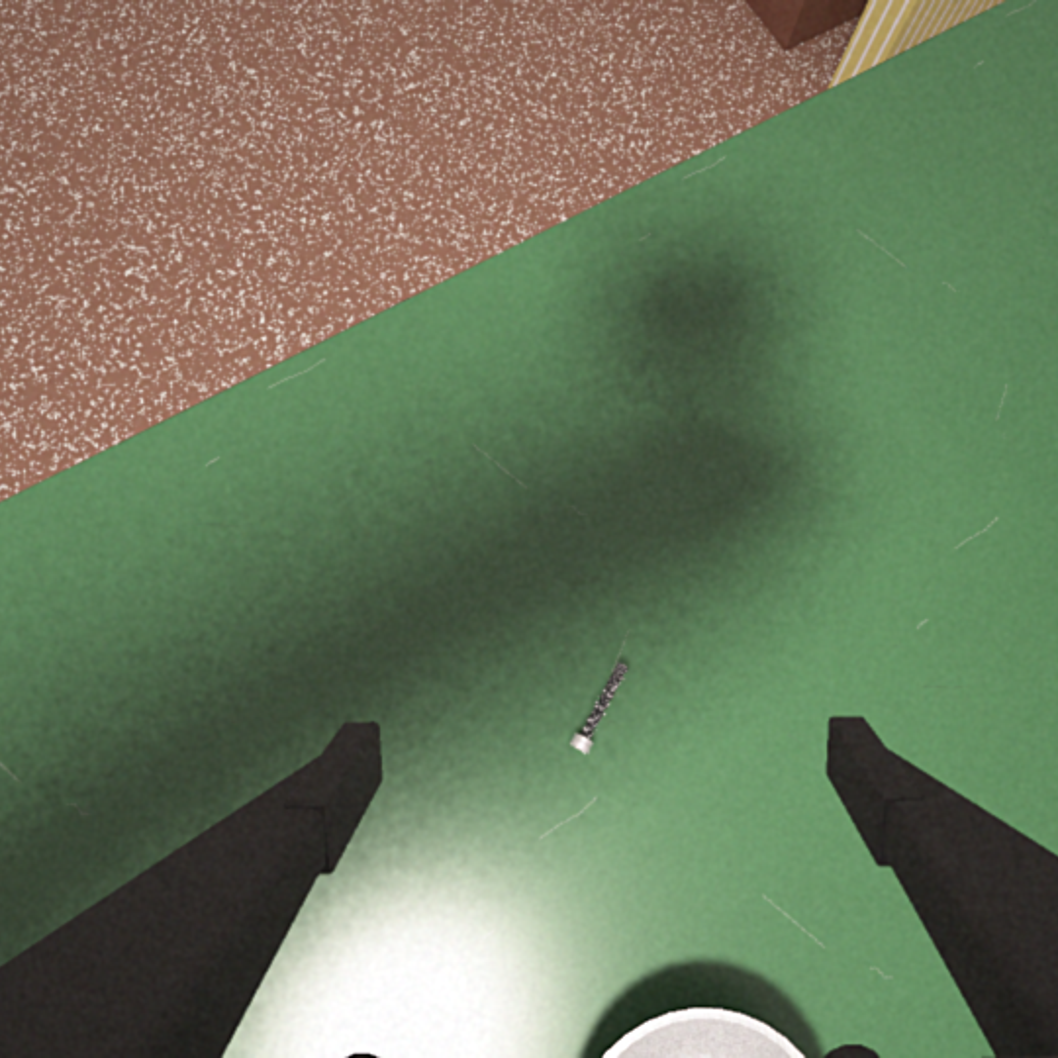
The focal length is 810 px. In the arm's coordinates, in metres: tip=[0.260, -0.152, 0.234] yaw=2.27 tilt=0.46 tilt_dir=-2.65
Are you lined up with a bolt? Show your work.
Bolt: pixel (598, 710)
Going straight down, the gripper lands at: (550, 745)
Offset right in the picture ≈ 0.020 m
Offset up in the picture ≈ 0.015 m
Picture right, in the arm's axes = (cos(yaw), sin(yaw)) = (cos(2.27), sin(2.27)) = (-0.644, 0.765)
Picture up, in the arm's axes = (-sin(yaw), cos(yaw)) = (-0.765, -0.644)
Move = offset right · picture right + offset up · picture up = 0.020 · (-0.644, 0.765) + 0.015 · (-0.765, -0.644) = (-0.024, 0.006) m
New position = tip + move = (0.260, -0.152) + (-0.024, 0.006) = (0.236, -0.146) m
Distance to move = √((-0.024)² + 0.006²) = 0.025 m
Lined up (within 0.02 m)? 0.025 ≥ 0.02, so no
